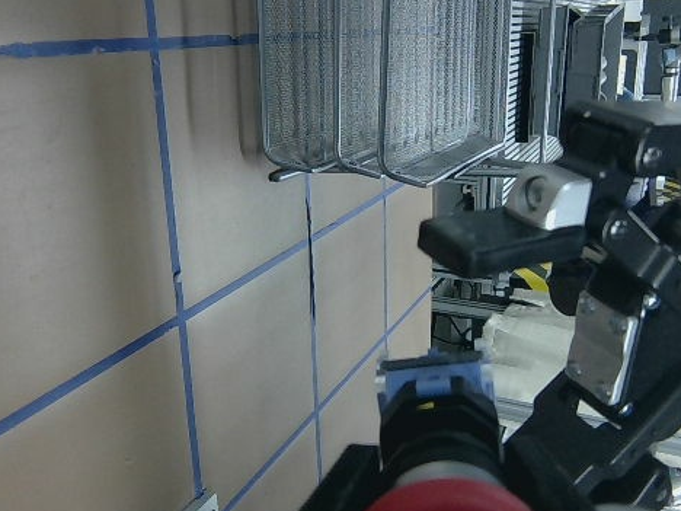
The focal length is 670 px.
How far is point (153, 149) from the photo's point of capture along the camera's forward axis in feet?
1.86

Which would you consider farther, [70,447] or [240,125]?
[240,125]

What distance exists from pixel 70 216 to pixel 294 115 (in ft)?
0.90

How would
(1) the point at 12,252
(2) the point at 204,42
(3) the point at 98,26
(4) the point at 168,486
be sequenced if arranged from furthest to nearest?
(4) the point at 168,486 → (2) the point at 204,42 → (3) the point at 98,26 → (1) the point at 12,252

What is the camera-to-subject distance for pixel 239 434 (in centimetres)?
74.8

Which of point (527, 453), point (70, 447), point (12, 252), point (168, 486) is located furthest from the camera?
point (168, 486)

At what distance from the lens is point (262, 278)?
0.75 m

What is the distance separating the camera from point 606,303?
0.21 meters

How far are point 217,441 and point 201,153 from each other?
0.30 metres

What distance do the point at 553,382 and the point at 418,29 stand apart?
1.598 feet

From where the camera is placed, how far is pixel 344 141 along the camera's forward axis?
661 millimetres

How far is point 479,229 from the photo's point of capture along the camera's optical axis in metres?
0.19

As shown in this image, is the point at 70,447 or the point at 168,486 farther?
the point at 168,486

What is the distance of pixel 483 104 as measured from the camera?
2.769 feet

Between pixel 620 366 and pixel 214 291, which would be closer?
pixel 620 366

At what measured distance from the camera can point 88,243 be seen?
1.700 ft

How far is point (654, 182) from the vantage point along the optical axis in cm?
20.1

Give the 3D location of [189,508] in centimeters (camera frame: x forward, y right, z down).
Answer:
(67.5, -14.5, 24.6)

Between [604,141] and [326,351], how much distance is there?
0.76 metres

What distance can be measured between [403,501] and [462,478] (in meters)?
0.01

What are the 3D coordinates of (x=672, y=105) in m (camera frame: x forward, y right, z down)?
(0.204, 0.104, -0.047)

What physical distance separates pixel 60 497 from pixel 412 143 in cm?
42.9

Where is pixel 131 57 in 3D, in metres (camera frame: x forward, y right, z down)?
(0.530, -0.162, -0.154)
